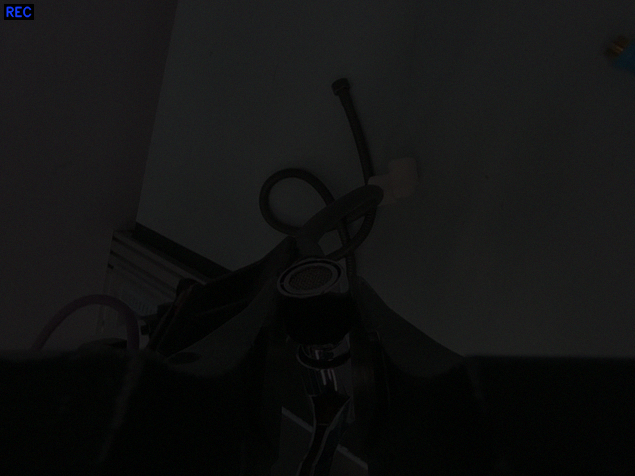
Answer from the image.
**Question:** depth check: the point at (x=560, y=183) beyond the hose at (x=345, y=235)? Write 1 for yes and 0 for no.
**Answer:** 0

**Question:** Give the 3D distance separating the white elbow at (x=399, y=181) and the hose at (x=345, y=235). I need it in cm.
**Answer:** 10.1

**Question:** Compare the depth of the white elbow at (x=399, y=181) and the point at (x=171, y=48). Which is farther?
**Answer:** point at (x=171, y=48)

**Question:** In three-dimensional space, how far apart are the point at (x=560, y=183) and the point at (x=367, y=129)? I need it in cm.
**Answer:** 23.4

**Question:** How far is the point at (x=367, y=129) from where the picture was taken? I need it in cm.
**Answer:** 50.8

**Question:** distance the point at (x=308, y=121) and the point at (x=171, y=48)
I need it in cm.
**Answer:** 32.2

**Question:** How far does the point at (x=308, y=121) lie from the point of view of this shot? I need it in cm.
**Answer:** 55.0

